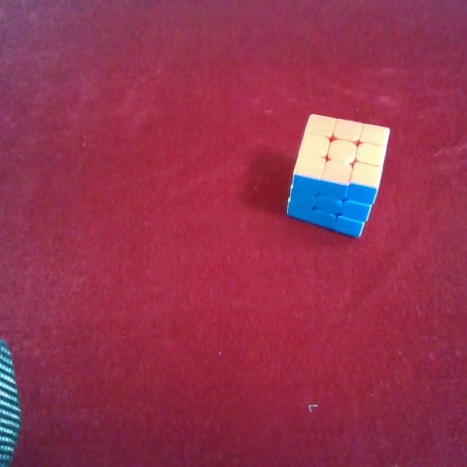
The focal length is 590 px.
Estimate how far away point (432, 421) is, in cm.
35.7
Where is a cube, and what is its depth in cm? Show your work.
Position in the image: (341, 158)
Edge pixels: (325, 227), (350, 121)
Span in pixels = √((350 − 325)² + (227 − 121)²) = 109 px
Actual span ≈ 7.7 cm
Depth = focal length × actual span / span in pixels = 590 × 7.7 / 109 = 41.7 cm
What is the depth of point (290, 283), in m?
0.410
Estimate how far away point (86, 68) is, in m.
0.529
